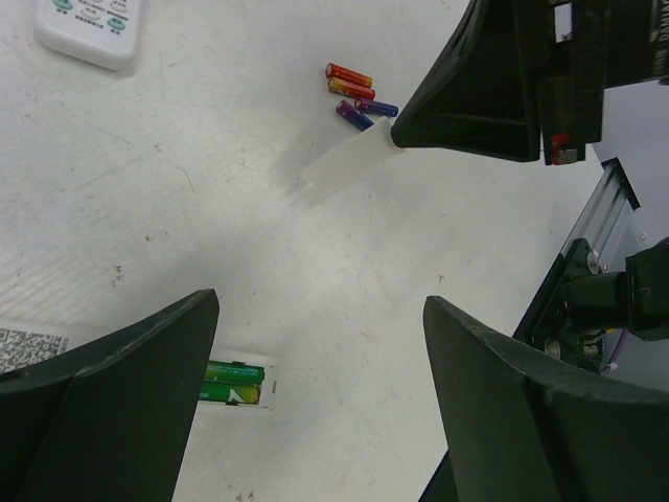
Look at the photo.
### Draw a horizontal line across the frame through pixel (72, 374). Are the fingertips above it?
yes

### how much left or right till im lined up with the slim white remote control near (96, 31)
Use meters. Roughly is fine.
left by 0.13 m

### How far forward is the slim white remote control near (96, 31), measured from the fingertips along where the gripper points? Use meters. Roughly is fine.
about 0.15 m

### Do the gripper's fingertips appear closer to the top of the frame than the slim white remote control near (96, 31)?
no

